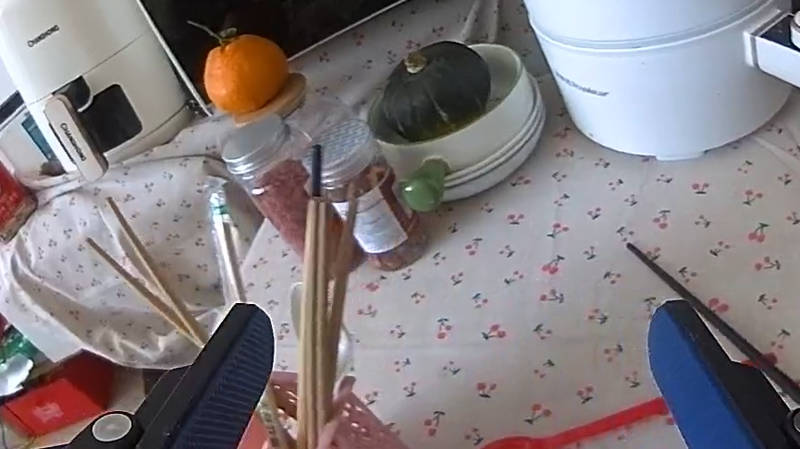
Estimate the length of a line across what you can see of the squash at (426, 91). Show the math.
Actual span ≈ 8.0 cm
Edge pixels: (410, 53), (446, 136)
Apparent span = √((446 - 410)² + (136 - 53)²) = 90 px
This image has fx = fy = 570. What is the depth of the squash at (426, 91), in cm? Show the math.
Depth = focal length × actual span / apparent span = 570 × 8.0 / 90 = 50.7 cm
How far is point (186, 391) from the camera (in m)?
0.080
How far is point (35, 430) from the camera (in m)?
0.852
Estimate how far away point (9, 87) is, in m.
0.787
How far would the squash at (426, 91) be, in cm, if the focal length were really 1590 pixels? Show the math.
Depth = focal length × actual span / apparent span = 1590 × 8.0 / 90 = 141.3 cm
